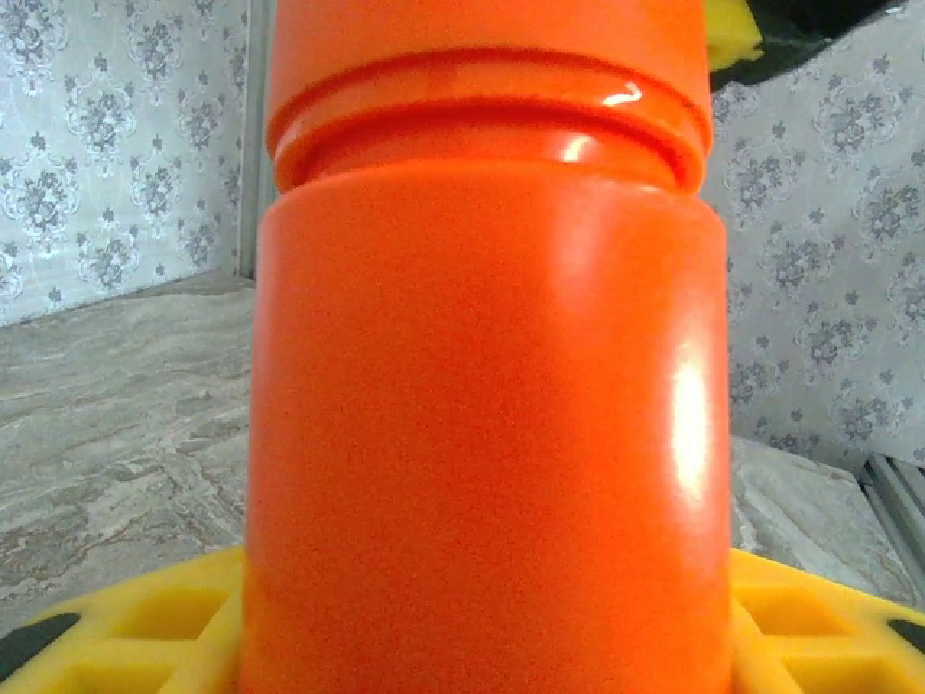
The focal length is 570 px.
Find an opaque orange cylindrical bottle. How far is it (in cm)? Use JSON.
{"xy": [489, 480], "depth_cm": 4.7}
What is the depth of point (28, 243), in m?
0.464
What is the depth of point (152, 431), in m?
0.376
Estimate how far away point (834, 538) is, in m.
0.419
